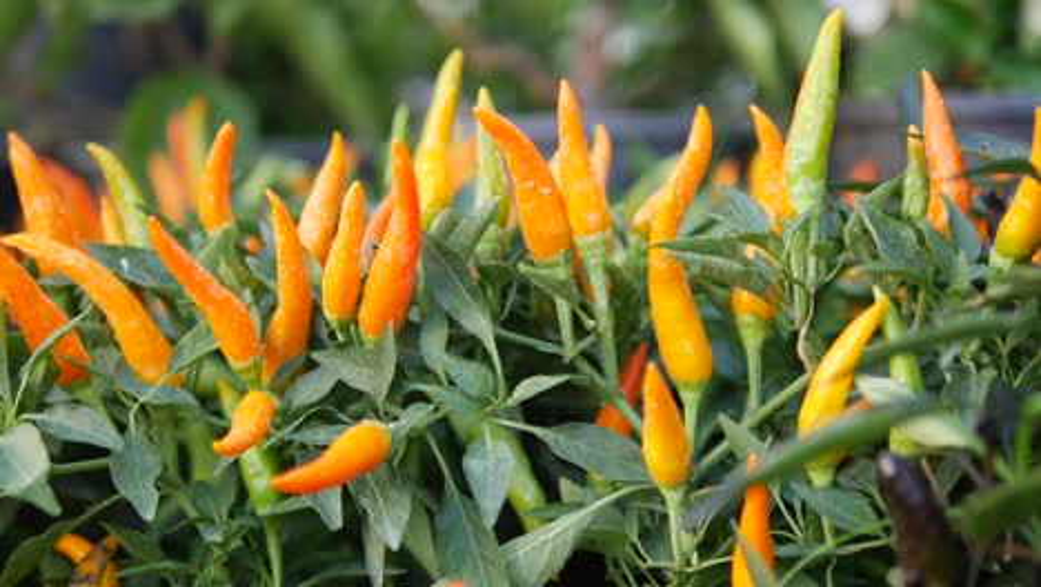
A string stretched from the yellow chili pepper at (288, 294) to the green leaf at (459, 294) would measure 4.2 cm.
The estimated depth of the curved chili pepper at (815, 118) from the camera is 51.2 cm.
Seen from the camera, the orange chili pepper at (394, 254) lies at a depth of 49.9 cm.
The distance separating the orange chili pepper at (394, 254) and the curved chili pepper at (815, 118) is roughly 10.9 cm.
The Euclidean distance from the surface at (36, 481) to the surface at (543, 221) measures 13.7 cm.
